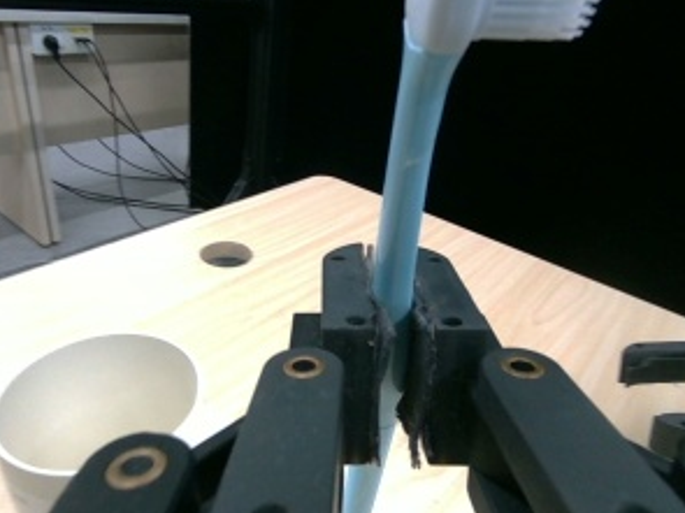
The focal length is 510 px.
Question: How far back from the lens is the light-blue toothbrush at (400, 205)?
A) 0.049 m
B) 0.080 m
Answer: B)

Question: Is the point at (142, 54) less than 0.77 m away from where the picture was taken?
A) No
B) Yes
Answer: A)

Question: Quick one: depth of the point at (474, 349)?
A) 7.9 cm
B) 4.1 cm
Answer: A)

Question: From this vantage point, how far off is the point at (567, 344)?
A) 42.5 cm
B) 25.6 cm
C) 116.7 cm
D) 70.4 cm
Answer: A)

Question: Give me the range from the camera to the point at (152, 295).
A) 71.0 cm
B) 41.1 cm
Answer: B)

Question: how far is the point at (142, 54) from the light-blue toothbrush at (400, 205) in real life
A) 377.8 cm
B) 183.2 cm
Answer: B)

